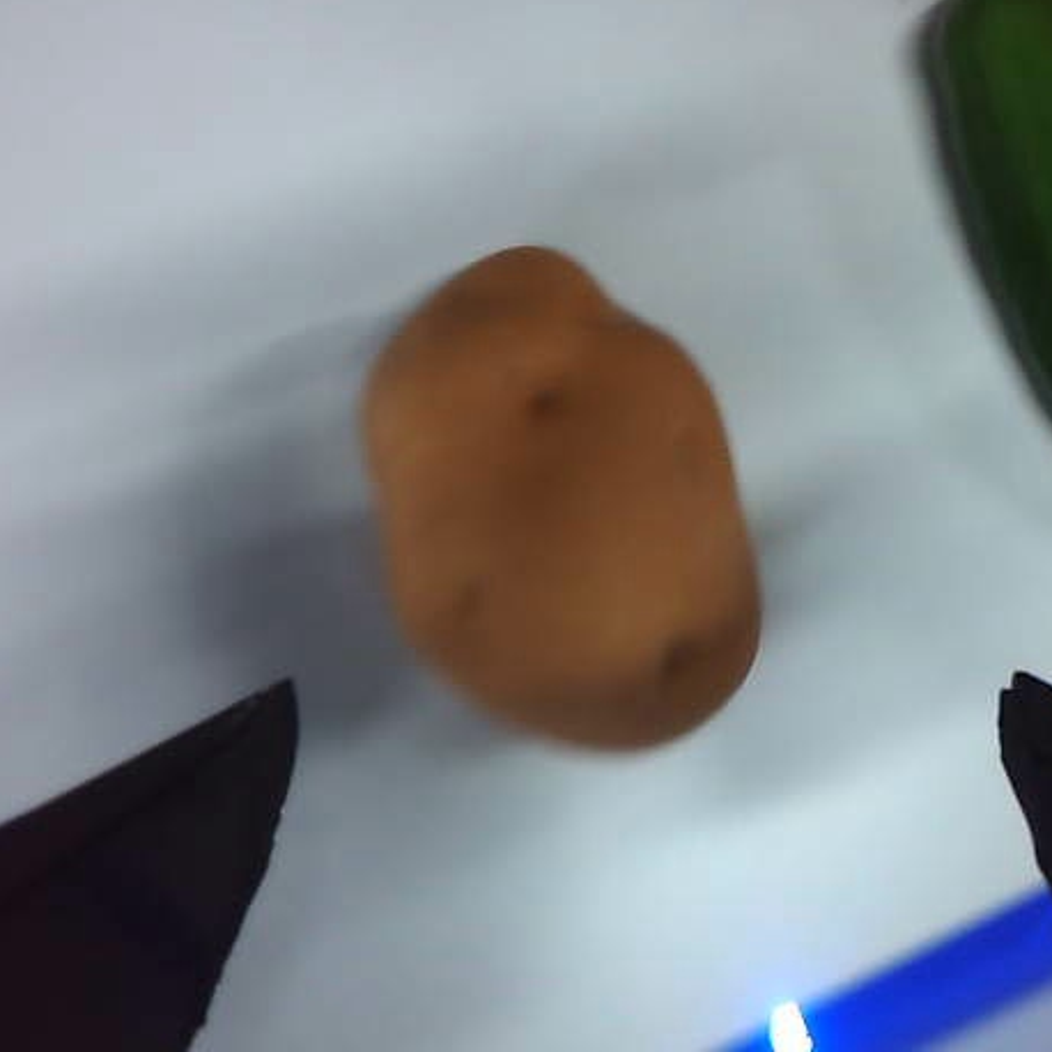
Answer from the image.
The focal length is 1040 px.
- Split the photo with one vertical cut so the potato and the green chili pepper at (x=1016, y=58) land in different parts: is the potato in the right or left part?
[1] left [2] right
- 1
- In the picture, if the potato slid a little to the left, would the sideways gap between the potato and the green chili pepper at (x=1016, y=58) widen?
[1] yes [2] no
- 1
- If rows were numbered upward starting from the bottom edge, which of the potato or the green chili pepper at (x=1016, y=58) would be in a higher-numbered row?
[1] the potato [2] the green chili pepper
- 2
